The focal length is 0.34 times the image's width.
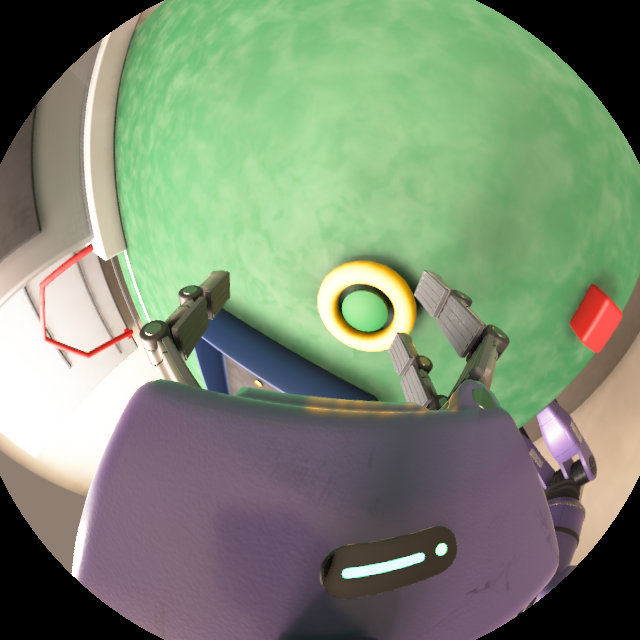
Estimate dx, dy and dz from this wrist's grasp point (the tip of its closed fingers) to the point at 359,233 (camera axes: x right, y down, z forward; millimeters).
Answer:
(39, -72, 54)

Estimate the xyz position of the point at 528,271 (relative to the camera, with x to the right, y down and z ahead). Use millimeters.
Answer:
(207, -48, 137)

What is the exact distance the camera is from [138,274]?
499mm

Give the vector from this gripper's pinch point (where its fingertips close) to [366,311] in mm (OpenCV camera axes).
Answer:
(49, 6, 79)

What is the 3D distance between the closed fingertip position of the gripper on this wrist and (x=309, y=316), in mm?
146

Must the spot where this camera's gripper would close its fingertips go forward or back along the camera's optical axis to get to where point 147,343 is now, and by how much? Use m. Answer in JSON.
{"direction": "back", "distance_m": 0.077}

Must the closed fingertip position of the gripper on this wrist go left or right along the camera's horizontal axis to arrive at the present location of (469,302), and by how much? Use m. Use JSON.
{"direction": "right", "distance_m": 0.083}

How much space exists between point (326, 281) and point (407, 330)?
0.10m

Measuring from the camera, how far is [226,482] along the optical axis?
1.9 cm

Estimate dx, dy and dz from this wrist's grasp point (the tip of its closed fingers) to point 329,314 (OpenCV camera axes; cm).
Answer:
(1.0, 0.9, 9.9)

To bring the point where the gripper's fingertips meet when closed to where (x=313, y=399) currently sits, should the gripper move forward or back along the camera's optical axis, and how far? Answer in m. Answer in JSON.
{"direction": "back", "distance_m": 0.104}

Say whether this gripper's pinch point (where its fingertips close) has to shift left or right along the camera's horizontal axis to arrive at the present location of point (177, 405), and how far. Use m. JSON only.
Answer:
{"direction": "left", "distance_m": 0.023}

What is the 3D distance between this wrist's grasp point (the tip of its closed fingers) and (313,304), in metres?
0.13

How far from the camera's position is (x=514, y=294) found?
15.6cm

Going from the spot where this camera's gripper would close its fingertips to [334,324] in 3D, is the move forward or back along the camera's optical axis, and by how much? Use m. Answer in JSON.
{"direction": "forward", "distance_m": 0.104}

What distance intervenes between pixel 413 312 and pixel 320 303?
0.336 feet

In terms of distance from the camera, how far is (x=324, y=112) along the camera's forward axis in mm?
137

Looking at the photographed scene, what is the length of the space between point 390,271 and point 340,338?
0.337ft

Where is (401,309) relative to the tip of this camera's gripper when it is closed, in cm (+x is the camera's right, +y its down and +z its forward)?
(8.0, 0.4, 5.6)

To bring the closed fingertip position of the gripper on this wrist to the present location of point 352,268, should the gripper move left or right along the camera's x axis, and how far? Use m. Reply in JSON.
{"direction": "right", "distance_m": 0.031}
